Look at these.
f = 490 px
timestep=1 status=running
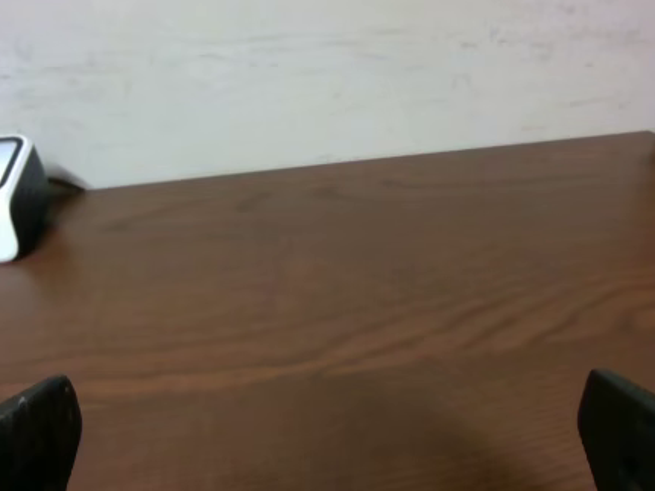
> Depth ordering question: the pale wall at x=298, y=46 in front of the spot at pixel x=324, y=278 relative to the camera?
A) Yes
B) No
B
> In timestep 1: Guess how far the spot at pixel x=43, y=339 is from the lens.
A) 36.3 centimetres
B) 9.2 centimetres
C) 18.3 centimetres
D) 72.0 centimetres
A
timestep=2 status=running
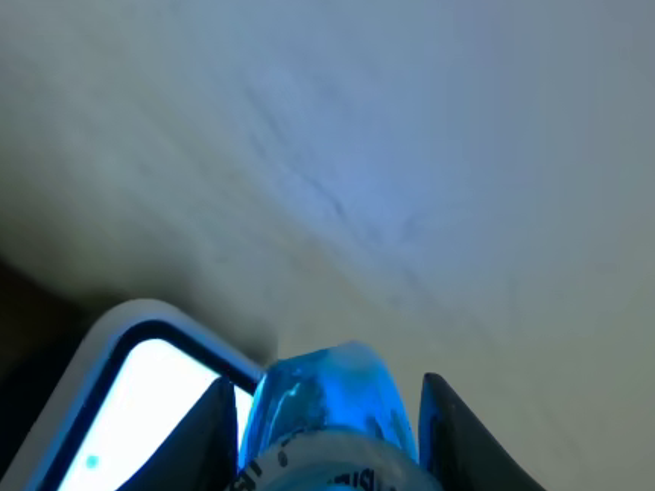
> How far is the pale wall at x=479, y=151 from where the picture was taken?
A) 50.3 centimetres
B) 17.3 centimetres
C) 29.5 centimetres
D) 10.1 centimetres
B
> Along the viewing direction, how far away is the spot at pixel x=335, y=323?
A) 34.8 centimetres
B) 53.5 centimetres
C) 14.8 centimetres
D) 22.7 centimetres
D
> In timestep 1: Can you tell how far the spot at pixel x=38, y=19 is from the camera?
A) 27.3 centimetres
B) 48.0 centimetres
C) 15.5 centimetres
B
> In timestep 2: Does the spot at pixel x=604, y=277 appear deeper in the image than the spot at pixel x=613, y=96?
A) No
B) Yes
B
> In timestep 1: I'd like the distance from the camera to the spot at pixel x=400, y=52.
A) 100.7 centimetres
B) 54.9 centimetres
B
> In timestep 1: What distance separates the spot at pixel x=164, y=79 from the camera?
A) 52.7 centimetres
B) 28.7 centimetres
A
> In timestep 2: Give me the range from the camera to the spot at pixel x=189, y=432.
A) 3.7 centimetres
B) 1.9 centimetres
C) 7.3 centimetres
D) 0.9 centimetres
C
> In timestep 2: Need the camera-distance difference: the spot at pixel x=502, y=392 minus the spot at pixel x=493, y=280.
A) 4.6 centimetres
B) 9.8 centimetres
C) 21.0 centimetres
A
